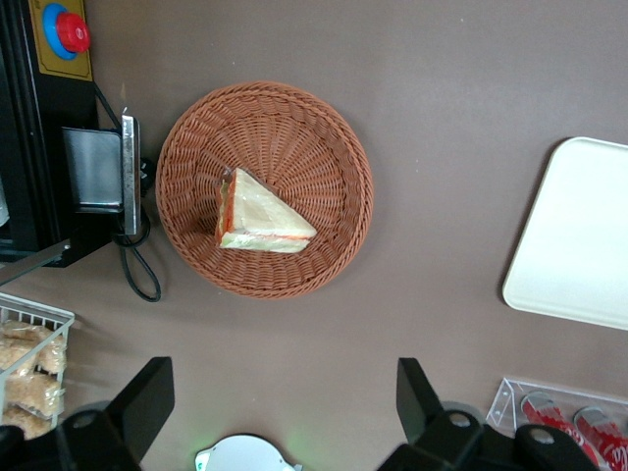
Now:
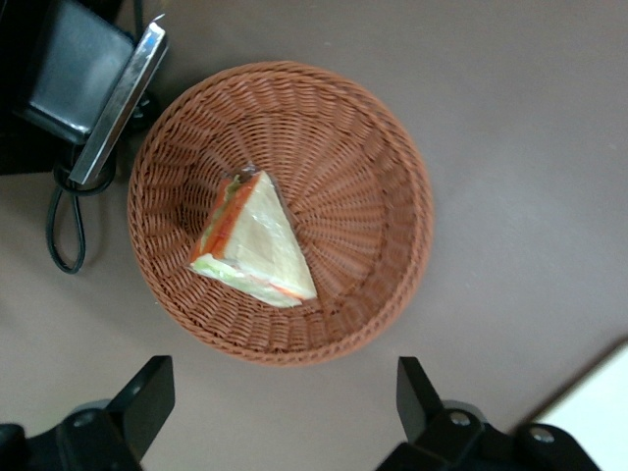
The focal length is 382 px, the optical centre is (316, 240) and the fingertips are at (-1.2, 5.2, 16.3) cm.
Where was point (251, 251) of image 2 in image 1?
[252, 219]
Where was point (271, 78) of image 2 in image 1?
[209, 107]
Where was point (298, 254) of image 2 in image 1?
[288, 209]
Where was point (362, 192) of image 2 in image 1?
[308, 147]
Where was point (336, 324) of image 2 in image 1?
[338, 243]
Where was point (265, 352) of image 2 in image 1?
[301, 284]
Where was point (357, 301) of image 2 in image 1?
[345, 221]
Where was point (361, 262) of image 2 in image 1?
[334, 193]
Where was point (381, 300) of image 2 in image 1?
[356, 211]
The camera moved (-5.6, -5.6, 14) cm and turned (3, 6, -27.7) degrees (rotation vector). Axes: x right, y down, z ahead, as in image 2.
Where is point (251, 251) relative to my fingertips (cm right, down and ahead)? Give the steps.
Same point in image 1: (252, 219)
Lens distortion: small
Corrected for the turn = (252, 219) rotated by (-3, -6, 27.7) degrees = (225, 201)
Shift in y = 201 − 251 = -50 px
Pixels from centre = 201 − 240 = -39 px
Depth = (focal length × move down − pixels from centre × move ahead) / shift = (382 × (-5.6) − (-39) × 14) / (-50) = (-2139.2 − (-546)) / (-50) = -1593.2 / (-50) = 31.9 cm
Right of the camera = (x − centre x) × depth / focal length = (251 − 316) × 31.9 / 382 = -5.4 cm
Down from the camera = (y − centre y) × depth / focal length = (251 − 240) × 31.9 / 382 = 0.9 cm
Offset = (right, down, depth) − fingertips = (-5.4, 0.9, 31.9) − (-1.2, 5.2, 16.3) = (-4.2, -4.3, 15.6) cm
Between the fingers? no
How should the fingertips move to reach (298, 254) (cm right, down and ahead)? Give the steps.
Same point in image 1: (288, 209)
Lens distortion: small
Corrected for the turn = (288, 209) rotated by (-3, -6, 27.7) degrees = (262, 209)
Shift in y = 209 − 254 = -45 px
Pixels from centre = 209 − 240 = -31 px
Depth = (focal length × move down − pixels from centre × move ahead) / shift = (382 × (-5.6) − (-31) × 14) / (-45) = (-2139.2 − (-434)) / (-45) = -1705.2 / (-45) = 37.9 cm
Right of the camera = (x − centre x) × depth / focal length = (298 − 316) × 37.9 / 382 = -1.8 cm
Down from the camera = (y − centre y) × depth / focal length = (254 − 240) × 37.9 / 382 = 1.4 cm
Offset = (right, down, depth) − fingertips = (-1.8, 1.4, 37.9) − (-1.2, 5.2, 16.3) = (-0.6, -3.8, 21.6) cm
Between the fingers? no
